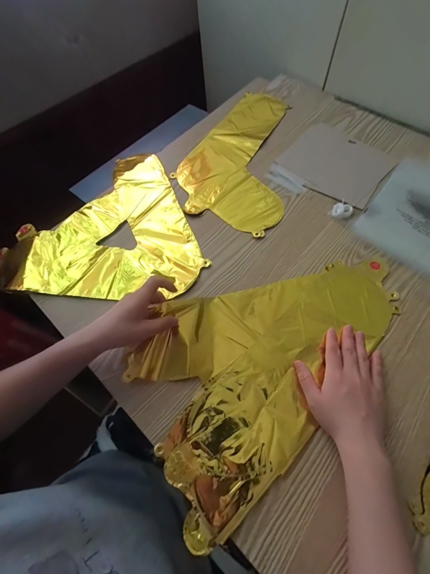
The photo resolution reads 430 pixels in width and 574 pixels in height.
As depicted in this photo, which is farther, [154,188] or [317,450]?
[154,188]

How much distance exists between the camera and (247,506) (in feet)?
0.929

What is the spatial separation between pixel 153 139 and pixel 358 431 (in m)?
0.725

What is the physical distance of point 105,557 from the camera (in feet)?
0.756

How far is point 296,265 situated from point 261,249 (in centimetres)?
6.7

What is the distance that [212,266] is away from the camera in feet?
1.422

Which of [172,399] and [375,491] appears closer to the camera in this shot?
[375,491]

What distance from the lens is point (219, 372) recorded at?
1.147ft

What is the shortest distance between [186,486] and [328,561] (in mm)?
164

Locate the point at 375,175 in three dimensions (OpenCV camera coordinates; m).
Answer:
(0.349, -0.241, 0.544)

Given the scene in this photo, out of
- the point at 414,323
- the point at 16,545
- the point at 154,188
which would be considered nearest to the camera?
the point at 16,545

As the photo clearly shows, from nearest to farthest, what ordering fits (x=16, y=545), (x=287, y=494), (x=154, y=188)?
(x=16, y=545)
(x=287, y=494)
(x=154, y=188)

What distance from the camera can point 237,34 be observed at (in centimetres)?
104.8

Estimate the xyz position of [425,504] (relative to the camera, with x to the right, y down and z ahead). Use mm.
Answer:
(235, 243, 280)

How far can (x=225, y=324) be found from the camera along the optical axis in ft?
1.241

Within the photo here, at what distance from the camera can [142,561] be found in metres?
0.256

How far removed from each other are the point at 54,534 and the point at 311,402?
0.929ft

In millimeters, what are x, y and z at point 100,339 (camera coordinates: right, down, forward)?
(-139, 64, 305)

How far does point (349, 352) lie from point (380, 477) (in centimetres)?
13.4

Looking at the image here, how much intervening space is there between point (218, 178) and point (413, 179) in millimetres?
380

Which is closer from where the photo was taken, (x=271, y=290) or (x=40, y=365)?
(x=40, y=365)

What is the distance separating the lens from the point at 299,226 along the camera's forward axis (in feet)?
1.509

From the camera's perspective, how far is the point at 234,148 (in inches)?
22.41
